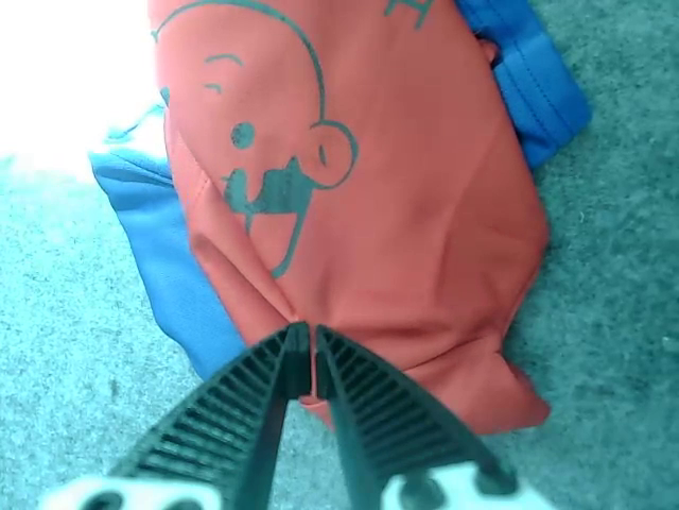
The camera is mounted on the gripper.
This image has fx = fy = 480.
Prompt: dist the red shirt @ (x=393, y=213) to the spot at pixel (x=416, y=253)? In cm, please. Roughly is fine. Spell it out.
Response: two centimetres

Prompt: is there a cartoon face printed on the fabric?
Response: yes, there's a cartoon face printed on it.

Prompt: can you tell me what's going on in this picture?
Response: a gripper with dark ridged fingers is at a crumpled red and blue piece of clothing with a cartoon face on it, lying on a teal carpet-like surface.

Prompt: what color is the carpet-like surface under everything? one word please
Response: teal

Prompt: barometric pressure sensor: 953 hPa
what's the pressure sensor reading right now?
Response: 953 hPa

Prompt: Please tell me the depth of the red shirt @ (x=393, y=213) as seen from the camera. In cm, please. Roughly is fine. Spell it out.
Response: nineteen centimetres

